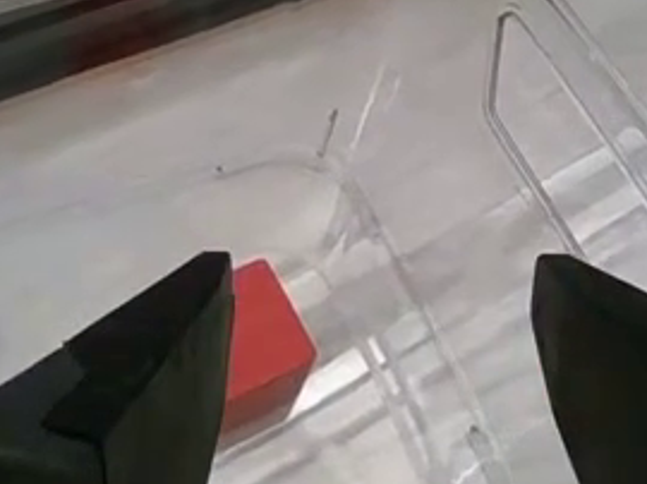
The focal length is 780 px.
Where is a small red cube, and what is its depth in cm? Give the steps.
Pixel: (269, 341)
Opposite edges: (266, 416), (277, 275)
Span in the image = √((277 − 266)² + (416 − 275)²) = 141 px
Physical span ≈ 3.6 cm
Depth = focal length × physical span ÷ span in the image = 780 × 3.6 ÷ 141 = 19.9 cm
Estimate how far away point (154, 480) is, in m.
0.073
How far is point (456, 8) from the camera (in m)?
0.309
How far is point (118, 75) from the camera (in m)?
0.274
